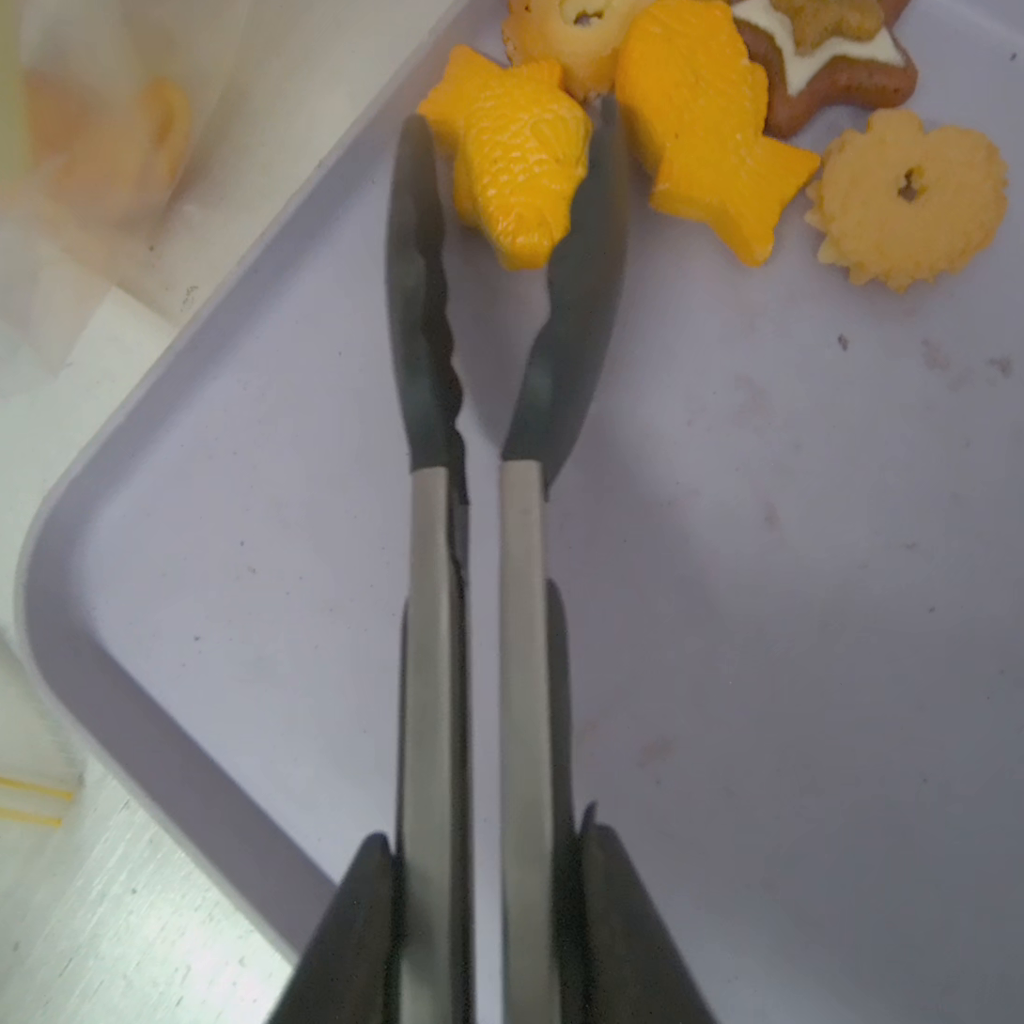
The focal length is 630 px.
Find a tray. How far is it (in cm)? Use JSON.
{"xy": [869, 705], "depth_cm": 13.7}
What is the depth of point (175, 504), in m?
0.158
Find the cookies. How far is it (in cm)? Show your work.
Pixel: (722, 69)
Edges: (637, 17), (773, 245)
Size in pixels = sqrt((773 - 637)^2 + (245 - 17)^2) = 265 px
Real size: about 6.0 cm
Depth = focal length * real size / size in pixels = 630 * 6.0 / 265 = 14.3 cm
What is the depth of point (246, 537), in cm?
15.5
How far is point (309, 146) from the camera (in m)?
0.177
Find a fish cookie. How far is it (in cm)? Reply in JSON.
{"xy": [516, 177], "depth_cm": 14.0}
